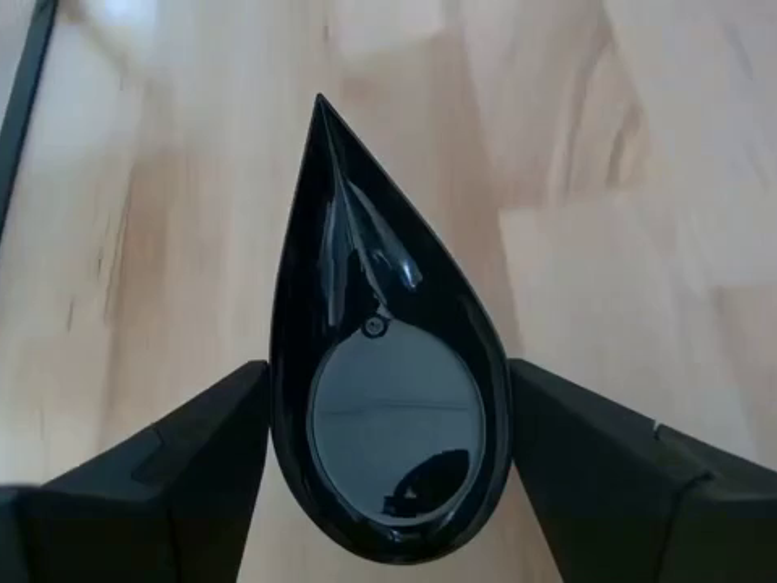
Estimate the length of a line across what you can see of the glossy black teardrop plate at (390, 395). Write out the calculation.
True size ≈ 4.3 cm
Opposite edges: (272, 331), (490, 326)
Apparent size = √((490 - 272)² + (331 - 326)²) = 218 px
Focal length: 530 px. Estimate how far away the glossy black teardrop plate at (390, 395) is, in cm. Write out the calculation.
Distance = focal length · true size / apparent size = 530 · 4.3 / 218 = 10.5 cm
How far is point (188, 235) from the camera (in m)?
0.20
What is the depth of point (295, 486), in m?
0.10
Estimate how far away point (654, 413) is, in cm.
13.0
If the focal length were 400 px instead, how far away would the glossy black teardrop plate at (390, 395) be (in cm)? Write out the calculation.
Distance = focal length · true size / apparent size = 400 · 4.3 / 218 = 7.9 cm
